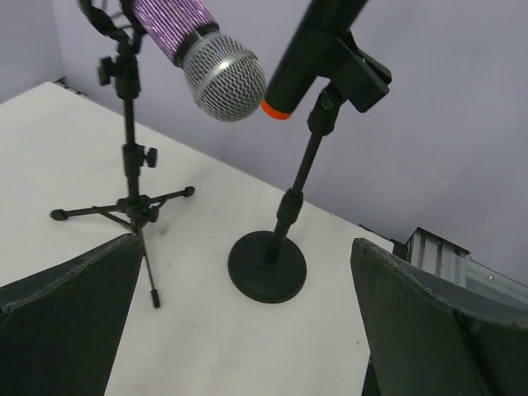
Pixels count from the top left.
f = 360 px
how much further does the gripper need to advance to be level with the tripod at (140, 206)
Reply in plain English.
I'd say 19.4 cm.
Where's the tripod at (140, 206) relative to the claw, left or right? Reply in plain English.
Left!
